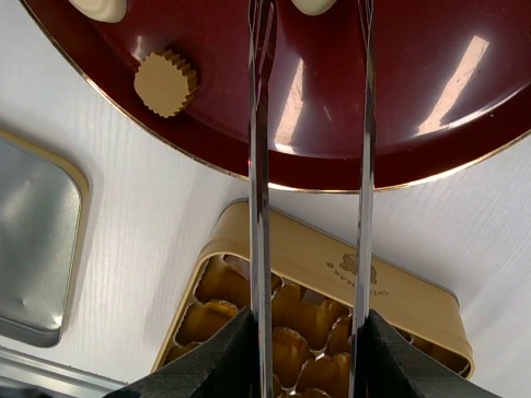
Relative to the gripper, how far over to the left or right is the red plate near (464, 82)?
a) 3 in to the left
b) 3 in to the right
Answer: b
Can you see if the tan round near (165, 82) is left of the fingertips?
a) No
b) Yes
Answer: b
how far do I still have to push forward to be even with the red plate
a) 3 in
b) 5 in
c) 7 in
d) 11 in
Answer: b
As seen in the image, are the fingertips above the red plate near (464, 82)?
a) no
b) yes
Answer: a
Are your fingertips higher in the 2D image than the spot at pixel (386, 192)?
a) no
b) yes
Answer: a
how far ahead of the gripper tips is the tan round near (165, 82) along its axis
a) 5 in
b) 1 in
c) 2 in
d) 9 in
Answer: a
